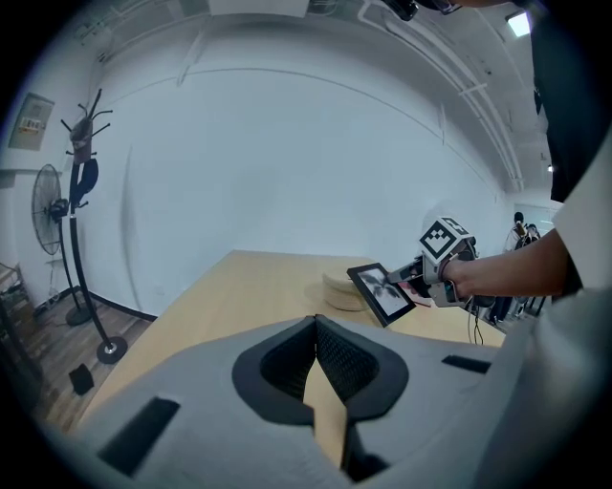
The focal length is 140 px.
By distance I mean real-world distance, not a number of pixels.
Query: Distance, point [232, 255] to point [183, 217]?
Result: 0.460 m
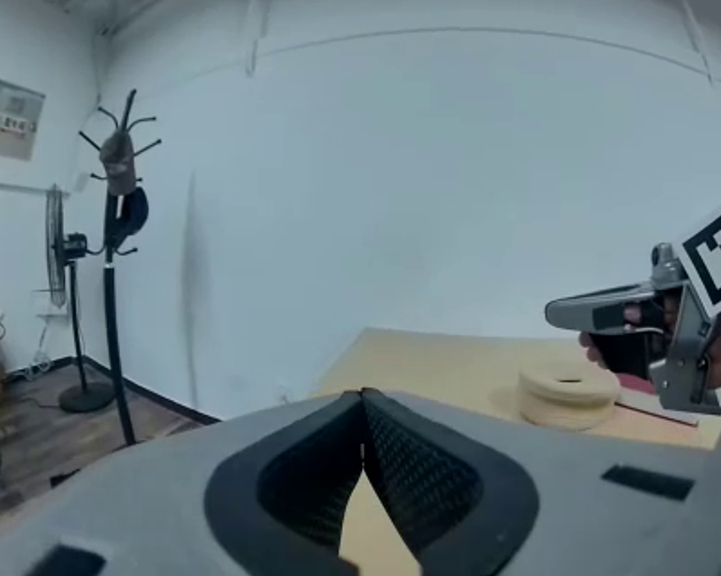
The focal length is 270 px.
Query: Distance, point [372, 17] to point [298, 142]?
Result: 0.751 m
